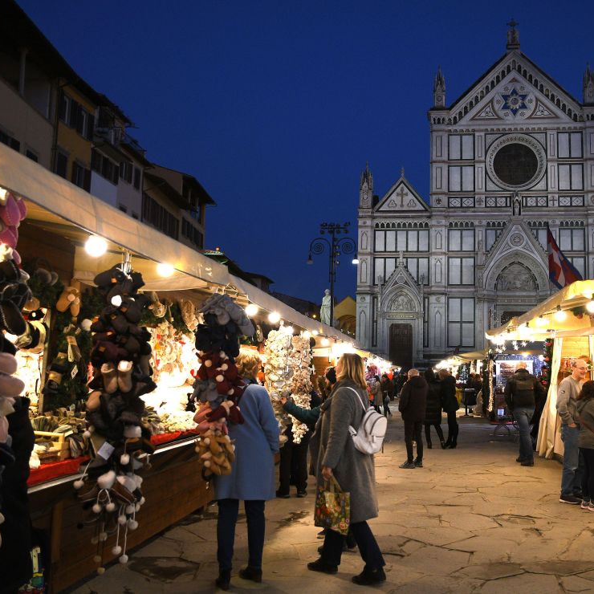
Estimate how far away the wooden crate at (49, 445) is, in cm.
470.3
